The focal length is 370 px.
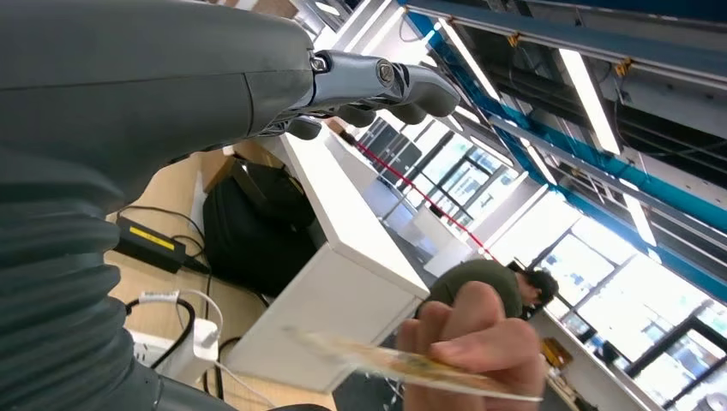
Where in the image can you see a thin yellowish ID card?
(412, 364)

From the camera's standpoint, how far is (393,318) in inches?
22.73
